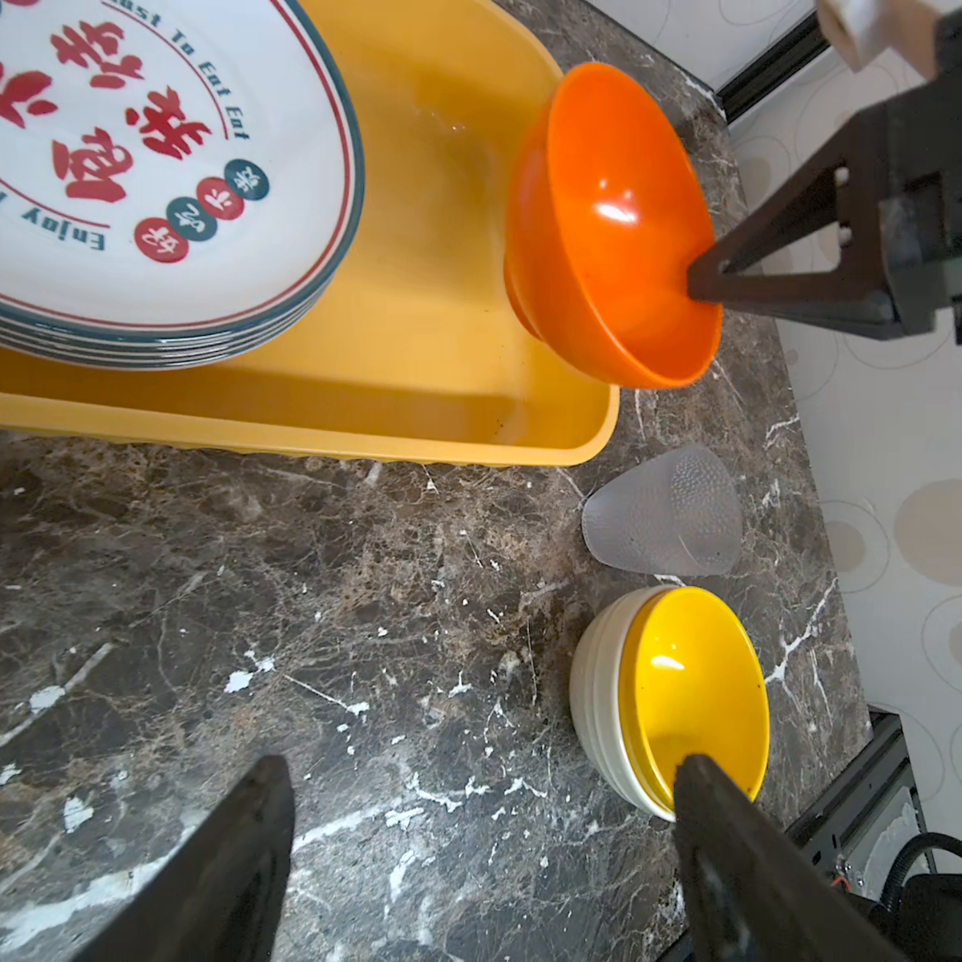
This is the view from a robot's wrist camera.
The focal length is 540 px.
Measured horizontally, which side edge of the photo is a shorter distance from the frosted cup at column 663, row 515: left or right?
right
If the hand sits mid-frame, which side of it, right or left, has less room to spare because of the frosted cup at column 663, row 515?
right
